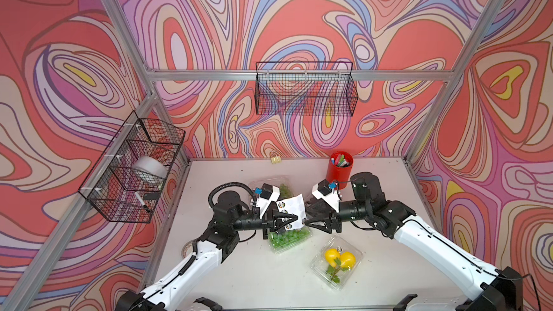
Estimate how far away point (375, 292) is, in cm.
83.4
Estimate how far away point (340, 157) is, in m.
1.06
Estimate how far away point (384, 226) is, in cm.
54.7
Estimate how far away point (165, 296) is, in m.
0.43
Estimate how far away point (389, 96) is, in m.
1.01
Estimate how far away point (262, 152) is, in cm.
124.4
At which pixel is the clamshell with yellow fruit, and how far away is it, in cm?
(337, 261), 82.6 cm
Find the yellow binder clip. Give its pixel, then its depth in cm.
(276, 159), 120.3 cm
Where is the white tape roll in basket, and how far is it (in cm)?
(151, 166), 75.2 cm
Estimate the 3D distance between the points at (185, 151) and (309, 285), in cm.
88.7
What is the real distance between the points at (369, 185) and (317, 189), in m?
0.13
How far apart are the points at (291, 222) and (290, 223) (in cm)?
1.0
